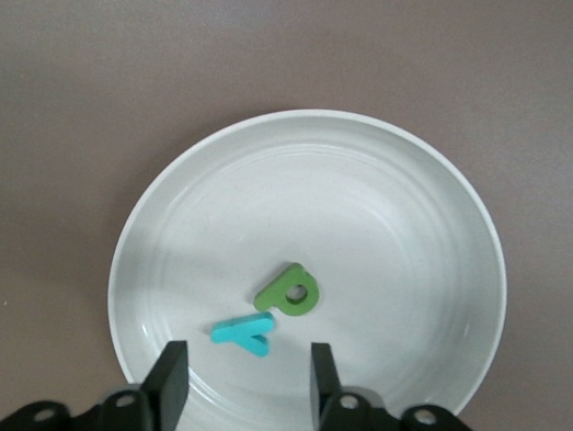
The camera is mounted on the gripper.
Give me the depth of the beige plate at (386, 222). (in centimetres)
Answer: I'd estimate 22.3 cm.
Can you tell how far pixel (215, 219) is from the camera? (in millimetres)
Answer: Close to 218 mm.
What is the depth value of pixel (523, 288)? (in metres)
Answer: Looks like 0.240 m.
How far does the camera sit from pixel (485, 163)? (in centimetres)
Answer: The depth is 22.4 cm.
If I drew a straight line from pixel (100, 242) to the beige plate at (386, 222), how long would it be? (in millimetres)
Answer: Somewhere around 153 mm.
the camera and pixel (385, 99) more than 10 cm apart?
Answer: yes
